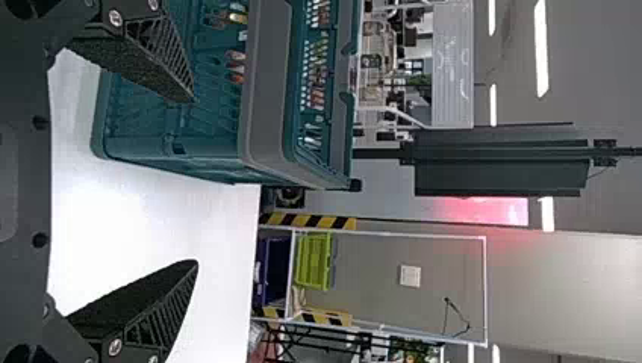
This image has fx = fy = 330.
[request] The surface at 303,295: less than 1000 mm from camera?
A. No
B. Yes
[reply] A
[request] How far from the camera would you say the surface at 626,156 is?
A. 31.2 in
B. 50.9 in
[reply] B
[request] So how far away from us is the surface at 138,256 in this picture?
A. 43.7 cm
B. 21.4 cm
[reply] A
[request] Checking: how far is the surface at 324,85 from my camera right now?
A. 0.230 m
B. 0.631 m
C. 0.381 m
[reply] B
